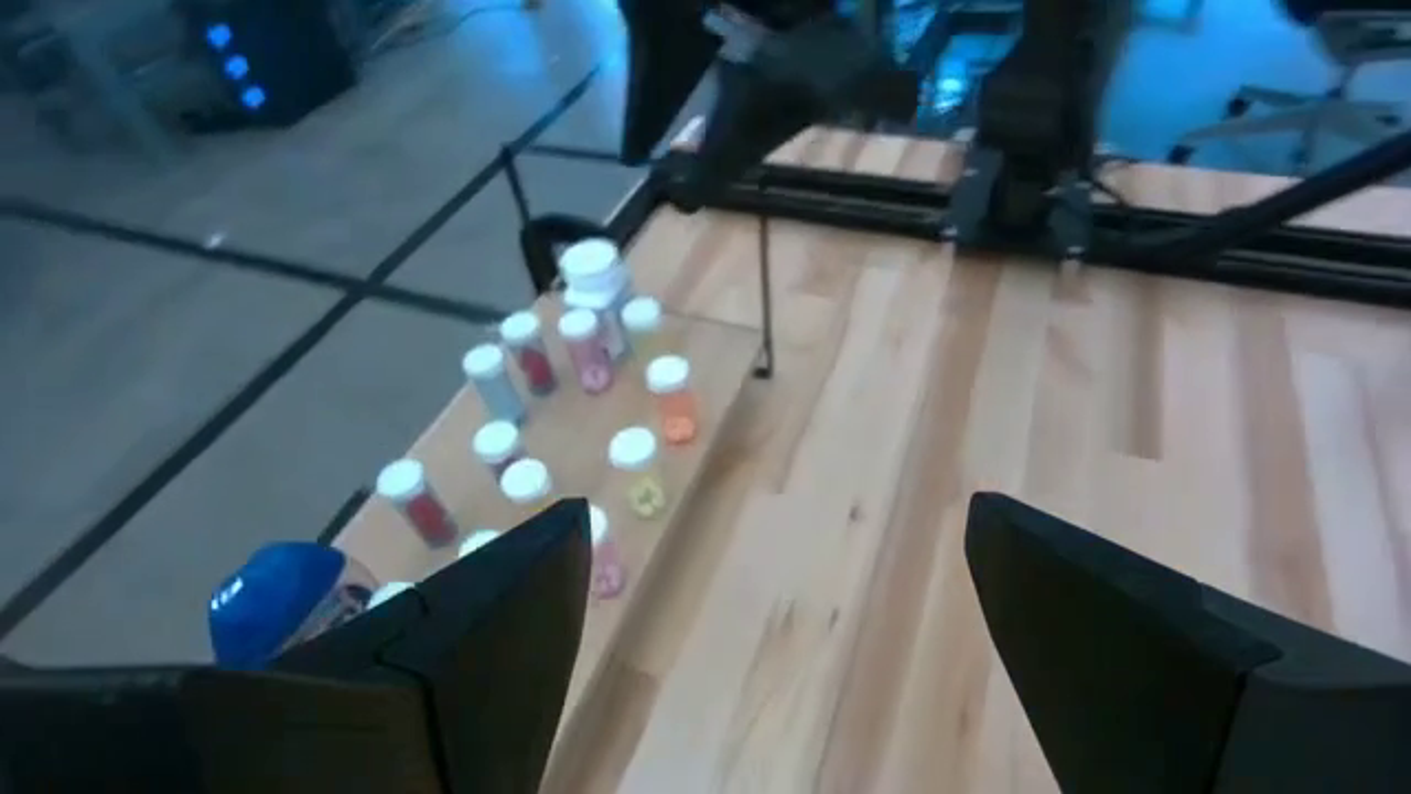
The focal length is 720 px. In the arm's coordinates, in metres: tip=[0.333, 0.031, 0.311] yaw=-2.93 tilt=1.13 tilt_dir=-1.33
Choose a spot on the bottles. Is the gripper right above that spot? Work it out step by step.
Bottles: pixel (589, 358)
Where the gripper would land: below the image
Offset right in the image ≈ -0.115 m
Offset up in the image ≈ 0.317 m
Image right, in the arm's axes = (cos(yaw), sin(yaw)) = (cos(-2.93), sin(-2.93)) = (-0.978, -0.210)
Image up, in the arm's axes = (-sin(yaw), cos(yaw)) = (0.210, -0.978)
Move = offset right · image right + offset up · image up = -0.115 · (-0.978, -0.210) + 0.317 · (0.210, -0.978) = (0.179, -0.286) m
Target = tip + move = (0.333, 0.031) + (0.179, -0.286) = (0.512, -0.255) m
Length of the move = √(0.179² + (-0.286)²) = 0.337 m
Lined up (within 0.02 m)? 0.337 ≥ 0.02, so no
